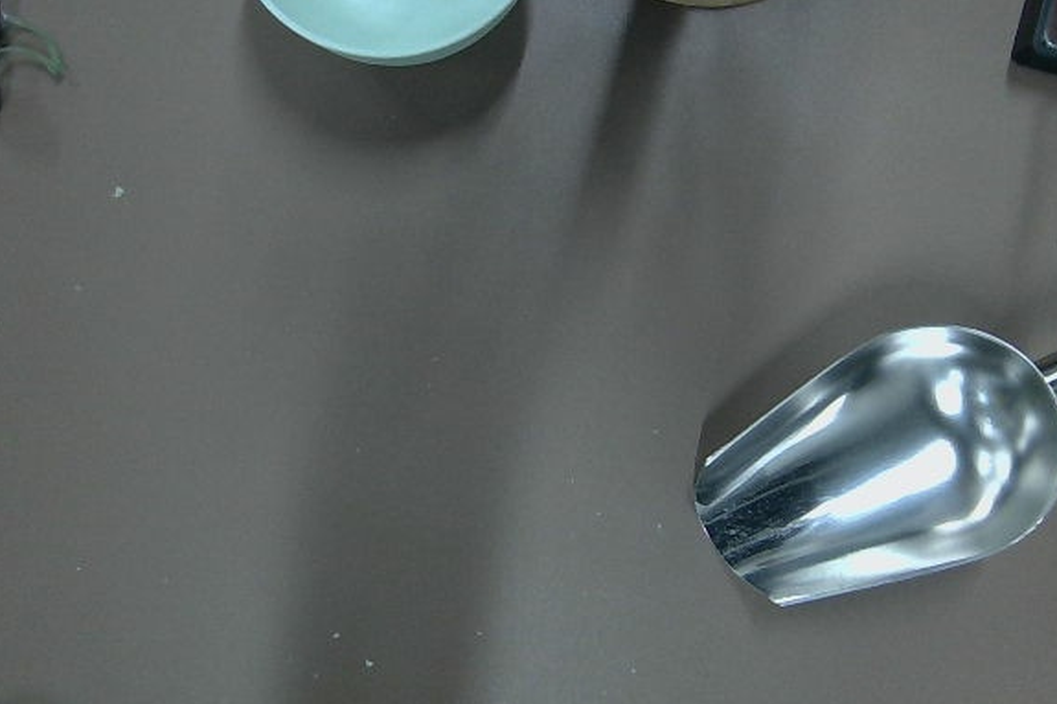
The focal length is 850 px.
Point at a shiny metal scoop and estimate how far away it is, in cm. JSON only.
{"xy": [916, 458], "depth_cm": 36.1}
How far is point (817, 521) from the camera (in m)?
0.366
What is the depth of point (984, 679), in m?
0.373
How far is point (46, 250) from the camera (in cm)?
40.1
